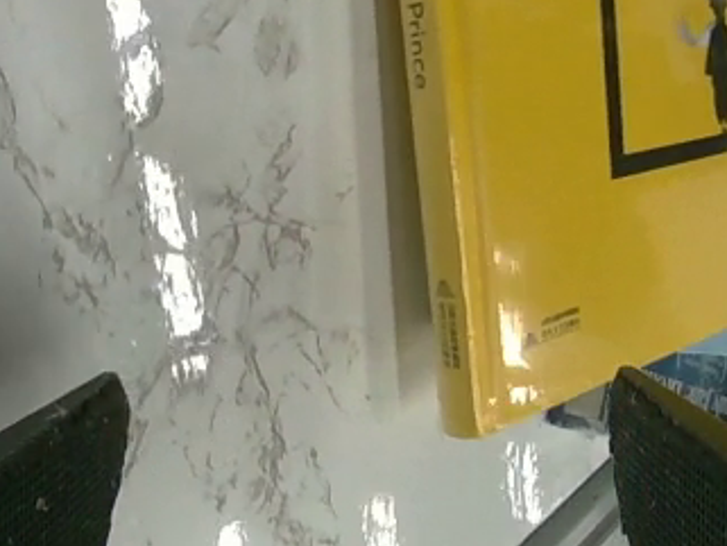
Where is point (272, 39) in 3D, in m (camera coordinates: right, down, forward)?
(-0.019, -0.048, 0.185)

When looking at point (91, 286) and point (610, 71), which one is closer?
point (91, 286)

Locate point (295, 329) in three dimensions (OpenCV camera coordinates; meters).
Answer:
(-0.015, 0.013, 0.200)

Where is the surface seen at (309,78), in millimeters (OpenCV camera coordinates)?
(-12, -42, 194)

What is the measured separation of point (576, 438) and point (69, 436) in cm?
22.6

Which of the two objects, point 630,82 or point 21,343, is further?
point 630,82

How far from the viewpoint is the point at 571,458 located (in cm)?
31.4

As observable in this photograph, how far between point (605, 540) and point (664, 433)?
242 mm

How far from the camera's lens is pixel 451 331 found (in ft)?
0.686

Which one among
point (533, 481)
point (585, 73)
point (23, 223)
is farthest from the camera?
point (533, 481)

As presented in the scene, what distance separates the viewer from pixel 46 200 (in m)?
0.150

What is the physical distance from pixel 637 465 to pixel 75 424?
8.3 centimetres

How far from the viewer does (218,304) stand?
7.16 inches

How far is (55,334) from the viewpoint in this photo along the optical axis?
0.154 m

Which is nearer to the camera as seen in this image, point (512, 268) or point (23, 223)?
point (23, 223)

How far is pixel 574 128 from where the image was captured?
0.723 feet

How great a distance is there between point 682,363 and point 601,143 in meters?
0.129

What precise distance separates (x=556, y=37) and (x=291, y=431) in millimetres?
113

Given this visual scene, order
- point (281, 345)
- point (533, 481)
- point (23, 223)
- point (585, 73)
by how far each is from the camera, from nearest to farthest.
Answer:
point (23, 223), point (281, 345), point (585, 73), point (533, 481)

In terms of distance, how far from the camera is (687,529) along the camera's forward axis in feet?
0.362

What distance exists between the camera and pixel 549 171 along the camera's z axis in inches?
8.53

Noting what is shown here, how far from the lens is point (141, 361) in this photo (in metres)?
0.169
